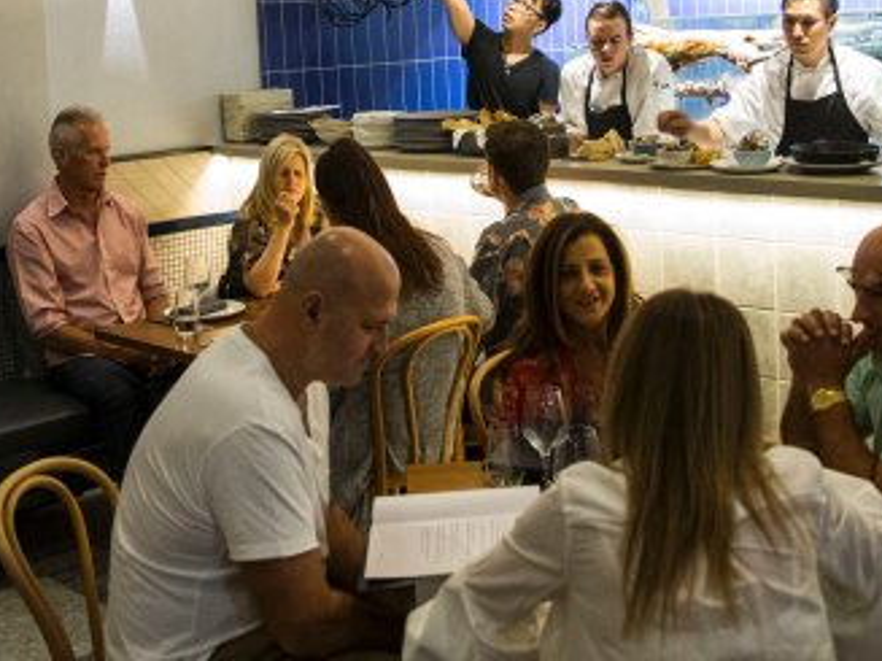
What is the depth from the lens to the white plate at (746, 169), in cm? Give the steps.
Edges: (709, 165), (784, 165)
Actual size across the view: about 22.8 cm
Apparent size = 784 - 709 = 75 px
Focal length: about 1600 px
Depth = focal length * actual size / apparent size = 1600 * 22.8 / 75 = 486.4 cm
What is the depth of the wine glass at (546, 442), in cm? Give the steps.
Edges: (545, 385), (545, 486)
Actual size across the view: about 17.5 cm
Apparent size = 486 - 385 = 101 px
Depth = focal length * actual size / apparent size = 1600 * 17.5 / 101 = 277.2 cm
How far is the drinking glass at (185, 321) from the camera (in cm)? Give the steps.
Edges: (185, 287), (188, 349)
Actual size across the view: about 19.5 cm
Apparent size = sqrt((188 - 185)^2 + (349 - 287)^2) = 62 px
Depth = focal length * actual size / apparent size = 1600 * 19.5 / 62 = 503.2 cm
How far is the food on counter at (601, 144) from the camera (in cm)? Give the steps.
Edges: (570, 152), (625, 142)
Actual size across the view: about 18.6 cm
Apparent size = sqrt((625 - 570)^2 + (152 - 142)^2) = 56 px
Depth = focal length * actual size / apparent size = 1600 * 18.6 / 56 = 531.4 cm
